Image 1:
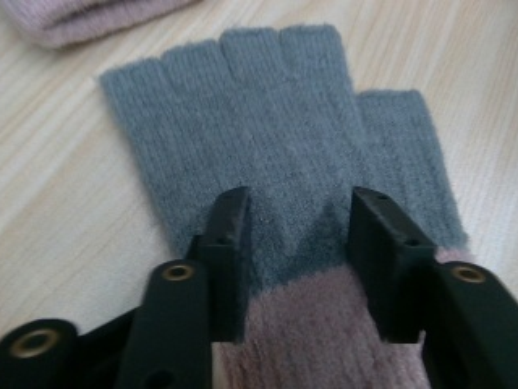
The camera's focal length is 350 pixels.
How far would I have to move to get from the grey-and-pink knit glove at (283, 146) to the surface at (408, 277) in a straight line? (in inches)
2.3 inches

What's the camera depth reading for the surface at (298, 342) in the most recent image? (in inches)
3.6 inches

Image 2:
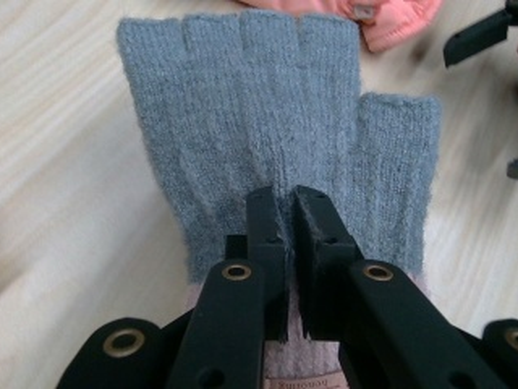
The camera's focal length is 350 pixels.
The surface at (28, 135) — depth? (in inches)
7.2 inches

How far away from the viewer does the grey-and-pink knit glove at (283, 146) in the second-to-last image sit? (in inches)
4.5 inches

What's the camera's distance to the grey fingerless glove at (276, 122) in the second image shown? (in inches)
4.8 inches

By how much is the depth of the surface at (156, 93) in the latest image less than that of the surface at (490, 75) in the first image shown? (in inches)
1.0 inches

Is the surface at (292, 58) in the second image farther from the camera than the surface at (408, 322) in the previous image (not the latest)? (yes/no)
Yes

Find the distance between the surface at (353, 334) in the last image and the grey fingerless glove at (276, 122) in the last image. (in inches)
2.9 inches

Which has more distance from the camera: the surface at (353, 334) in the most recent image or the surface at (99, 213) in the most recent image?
The surface at (99, 213) in the most recent image

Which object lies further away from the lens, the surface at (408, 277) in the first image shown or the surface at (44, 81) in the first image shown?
The surface at (44, 81) in the first image shown

